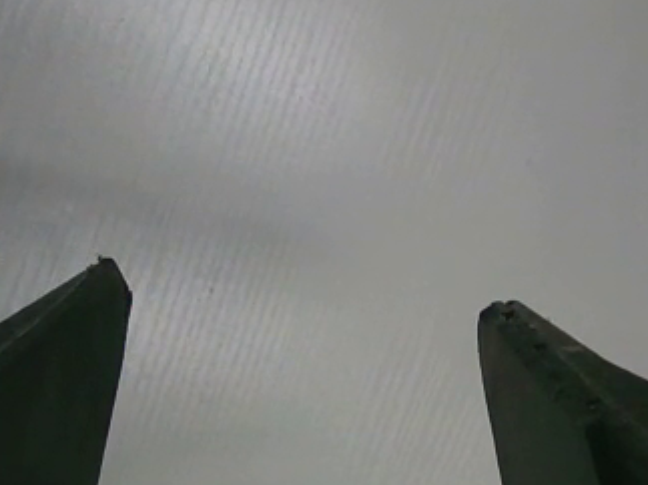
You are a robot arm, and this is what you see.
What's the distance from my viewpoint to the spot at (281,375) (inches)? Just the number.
9.3
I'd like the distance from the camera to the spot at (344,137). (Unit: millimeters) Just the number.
222
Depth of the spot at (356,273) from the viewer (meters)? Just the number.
0.239
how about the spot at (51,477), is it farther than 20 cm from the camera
no
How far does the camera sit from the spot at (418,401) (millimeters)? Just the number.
271
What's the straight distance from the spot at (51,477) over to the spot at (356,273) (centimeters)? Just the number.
13.3
